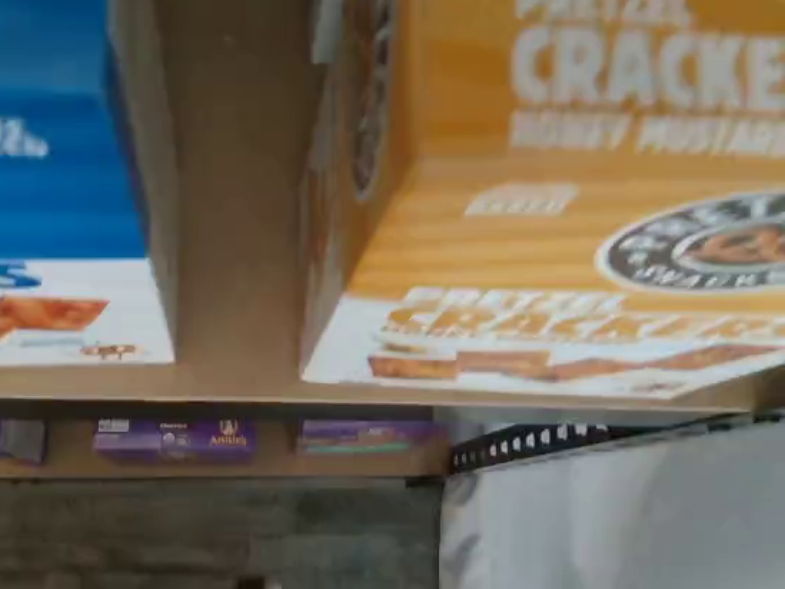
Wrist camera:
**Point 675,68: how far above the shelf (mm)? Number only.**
210

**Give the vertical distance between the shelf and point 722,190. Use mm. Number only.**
200

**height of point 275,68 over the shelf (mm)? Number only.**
0

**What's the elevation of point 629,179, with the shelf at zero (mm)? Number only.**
203

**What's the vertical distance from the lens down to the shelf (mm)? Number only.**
319

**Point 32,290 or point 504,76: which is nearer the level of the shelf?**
point 32,290

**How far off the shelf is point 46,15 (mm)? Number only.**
214

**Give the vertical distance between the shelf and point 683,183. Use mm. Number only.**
202

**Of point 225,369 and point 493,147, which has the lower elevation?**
point 225,369

